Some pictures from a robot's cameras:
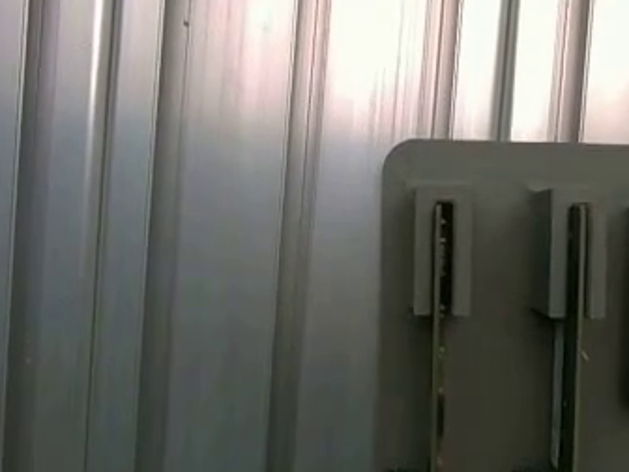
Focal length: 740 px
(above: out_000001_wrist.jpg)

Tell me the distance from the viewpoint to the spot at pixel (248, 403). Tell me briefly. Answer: Around 22.8 centimetres.
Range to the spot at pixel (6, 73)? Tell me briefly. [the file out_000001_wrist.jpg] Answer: It's about 23.5 centimetres away.
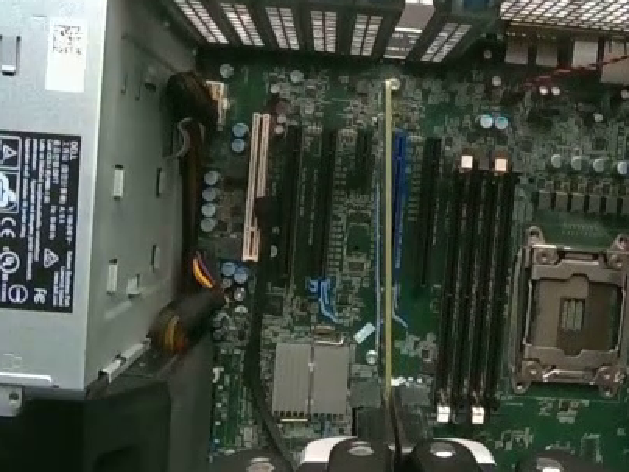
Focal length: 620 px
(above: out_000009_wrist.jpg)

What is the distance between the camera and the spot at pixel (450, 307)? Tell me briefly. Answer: I'd say 36.9 centimetres.
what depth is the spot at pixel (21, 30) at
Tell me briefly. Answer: Roughly 22.2 centimetres from the viewpoint.
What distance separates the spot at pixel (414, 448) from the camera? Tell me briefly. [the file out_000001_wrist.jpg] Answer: Maybe 21.7 centimetres.
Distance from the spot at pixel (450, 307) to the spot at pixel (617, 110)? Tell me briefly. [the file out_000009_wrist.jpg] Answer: Around 15.8 centimetres, point to point.
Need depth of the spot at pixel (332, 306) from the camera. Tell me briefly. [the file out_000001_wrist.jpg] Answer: Somewhere near 22.4 centimetres.
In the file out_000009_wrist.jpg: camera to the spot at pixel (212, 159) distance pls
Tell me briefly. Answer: About 36.8 centimetres.
